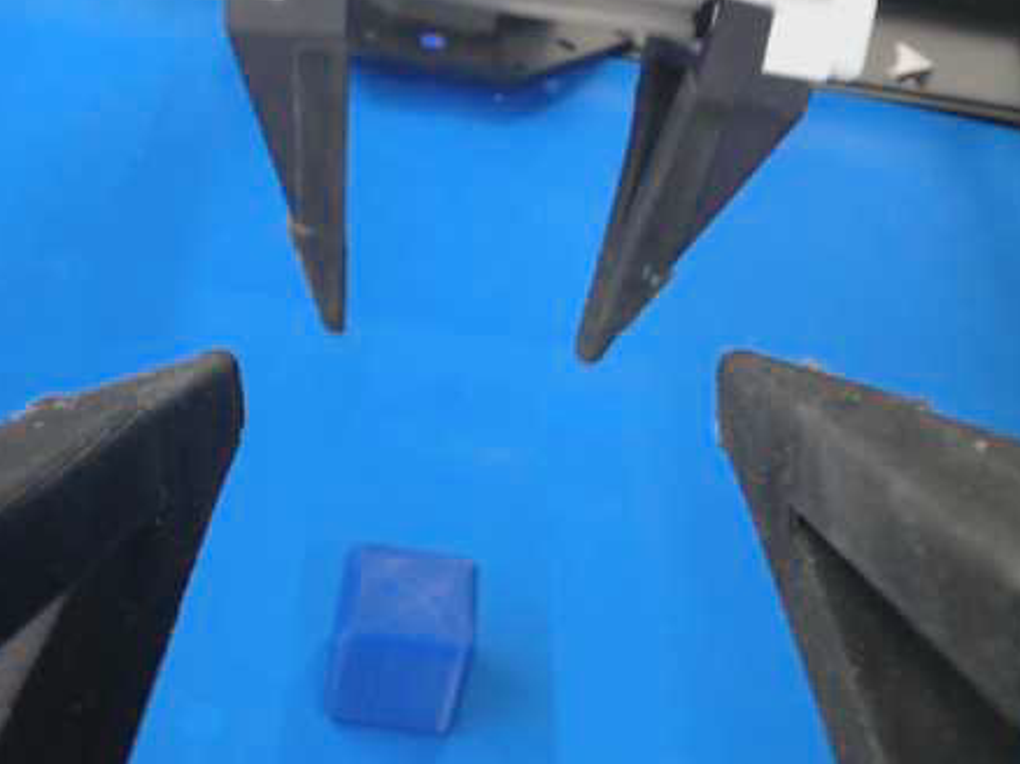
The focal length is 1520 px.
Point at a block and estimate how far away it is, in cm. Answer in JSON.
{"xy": [399, 634], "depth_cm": 42.8}
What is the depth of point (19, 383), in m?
0.556
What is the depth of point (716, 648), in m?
0.504
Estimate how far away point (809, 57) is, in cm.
29.0
